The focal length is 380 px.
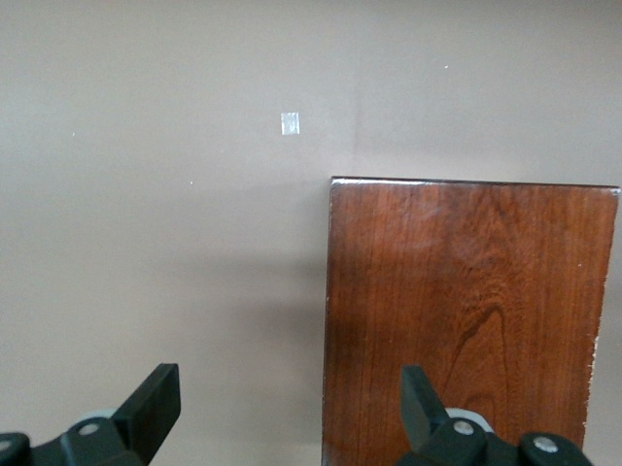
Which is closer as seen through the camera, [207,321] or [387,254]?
[387,254]

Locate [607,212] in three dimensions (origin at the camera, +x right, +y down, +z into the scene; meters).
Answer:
(0.263, -0.022, 0.334)

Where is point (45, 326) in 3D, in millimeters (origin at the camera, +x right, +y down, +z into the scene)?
(-424, 141, 589)

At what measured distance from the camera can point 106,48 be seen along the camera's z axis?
52.6cm

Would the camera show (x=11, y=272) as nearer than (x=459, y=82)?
No

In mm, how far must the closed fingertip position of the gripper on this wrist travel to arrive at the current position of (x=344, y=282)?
197

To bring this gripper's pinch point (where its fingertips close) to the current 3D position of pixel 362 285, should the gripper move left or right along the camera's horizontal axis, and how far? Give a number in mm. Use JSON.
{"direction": "right", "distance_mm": 57}

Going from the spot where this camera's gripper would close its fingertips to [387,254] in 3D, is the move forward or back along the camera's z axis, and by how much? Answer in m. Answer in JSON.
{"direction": "forward", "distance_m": 0.187}

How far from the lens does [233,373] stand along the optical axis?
1.937ft

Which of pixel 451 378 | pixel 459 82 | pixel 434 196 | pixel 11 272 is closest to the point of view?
pixel 434 196

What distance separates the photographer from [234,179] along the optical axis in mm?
547

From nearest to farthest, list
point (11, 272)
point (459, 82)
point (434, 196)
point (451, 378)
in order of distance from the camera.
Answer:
1. point (434, 196)
2. point (451, 378)
3. point (459, 82)
4. point (11, 272)

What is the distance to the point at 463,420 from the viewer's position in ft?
0.41

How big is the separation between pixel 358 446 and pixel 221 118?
0.45 m

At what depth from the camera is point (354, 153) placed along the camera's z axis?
1.763 ft

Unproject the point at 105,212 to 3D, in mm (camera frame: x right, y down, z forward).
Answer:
(-312, -37, 559)

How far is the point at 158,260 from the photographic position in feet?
1.86

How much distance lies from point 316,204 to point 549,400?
0.36 metres

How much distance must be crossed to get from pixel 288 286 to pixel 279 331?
0.237 ft

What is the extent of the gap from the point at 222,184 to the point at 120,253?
189mm

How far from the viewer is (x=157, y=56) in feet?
1.72

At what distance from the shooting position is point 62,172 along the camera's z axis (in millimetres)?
552

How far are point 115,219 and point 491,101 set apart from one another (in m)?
0.57

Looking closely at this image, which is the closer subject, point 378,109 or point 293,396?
point 378,109

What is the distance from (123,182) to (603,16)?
702 millimetres

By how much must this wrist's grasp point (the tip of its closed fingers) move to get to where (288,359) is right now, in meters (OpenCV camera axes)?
(-0.030, 0.128, 0.420)

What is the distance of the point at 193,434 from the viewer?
60.8 centimetres
